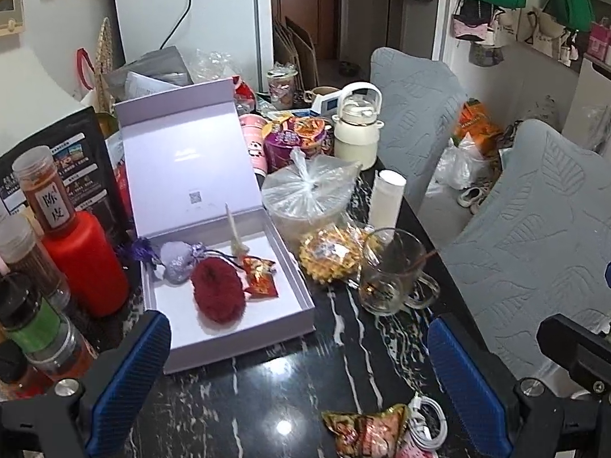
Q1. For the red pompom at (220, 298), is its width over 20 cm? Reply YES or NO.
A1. NO

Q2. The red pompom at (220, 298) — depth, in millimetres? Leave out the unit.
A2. 465

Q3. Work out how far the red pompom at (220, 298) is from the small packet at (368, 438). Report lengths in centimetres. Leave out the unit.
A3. 26.9

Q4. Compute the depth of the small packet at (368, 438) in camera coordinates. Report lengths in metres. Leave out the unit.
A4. 0.322

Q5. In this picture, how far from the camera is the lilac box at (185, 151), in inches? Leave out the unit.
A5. 23.4

